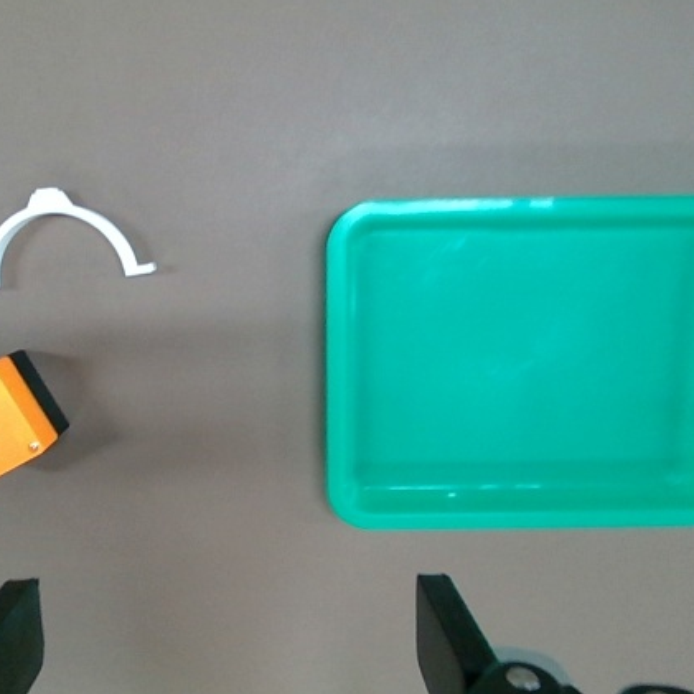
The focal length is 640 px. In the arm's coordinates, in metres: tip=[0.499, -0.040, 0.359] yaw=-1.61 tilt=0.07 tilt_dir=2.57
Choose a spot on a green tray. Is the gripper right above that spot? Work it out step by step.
Green tray: at (539, 360)
Where the gripper would land: (270, 347)
Offset right in the picture ≈ 0.222 m
Offset up in the picture ≈ -0.012 m
Picture right, in the arm's axes = (cos(yaw), sin(yaw)) = (cos(-1.61), sin(-1.61)) = (-0.039, -0.999)
Picture up, in the arm's axes = (-sin(yaw), cos(yaw)) = (0.999, -0.039)
Move = offset right × picture right + offset up × picture up = 0.222 × (-0.039, -0.999) + (-0.012) × (0.999, -0.039) = (-0.021, -0.221) m
New position = tip + move = (0.499, -0.040) + (-0.021, -0.221) = (0.478, -0.261) m
Length of the move = √((-0.021)² + (-0.221)²) = 0.222 m
Lined up (within 0.02 m)? 0.222 ≥ 0.02, so no
